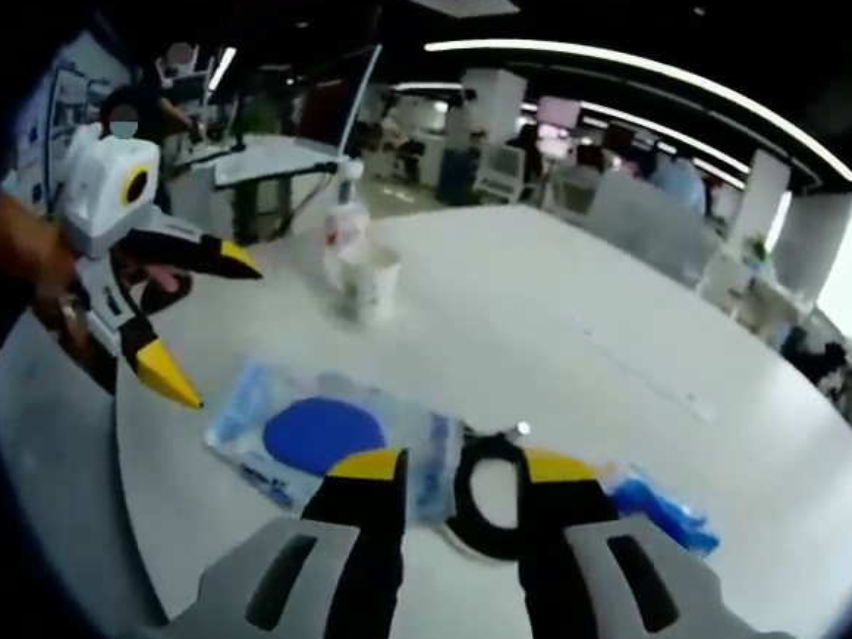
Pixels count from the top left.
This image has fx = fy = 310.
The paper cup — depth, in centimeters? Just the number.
34.8
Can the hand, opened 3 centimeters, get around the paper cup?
no
